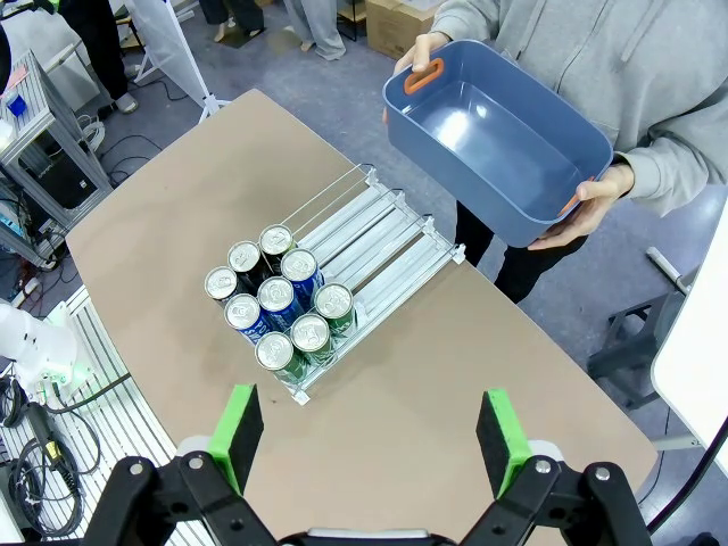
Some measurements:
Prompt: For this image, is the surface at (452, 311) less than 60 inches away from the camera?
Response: Yes

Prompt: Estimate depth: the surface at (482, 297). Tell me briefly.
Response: Looks like 27.1 inches.

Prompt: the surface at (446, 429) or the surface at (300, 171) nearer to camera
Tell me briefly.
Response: It looks like the surface at (446, 429) is nearer.

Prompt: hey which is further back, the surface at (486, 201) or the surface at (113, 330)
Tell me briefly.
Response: I'd go with the surface at (113, 330).

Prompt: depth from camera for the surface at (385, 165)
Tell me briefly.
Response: It's 73.7 inches away.

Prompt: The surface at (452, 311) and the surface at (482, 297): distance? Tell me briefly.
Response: The distance is about 2.4 inches.

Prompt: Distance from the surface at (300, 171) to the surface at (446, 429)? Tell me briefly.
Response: approx 22.0 inches

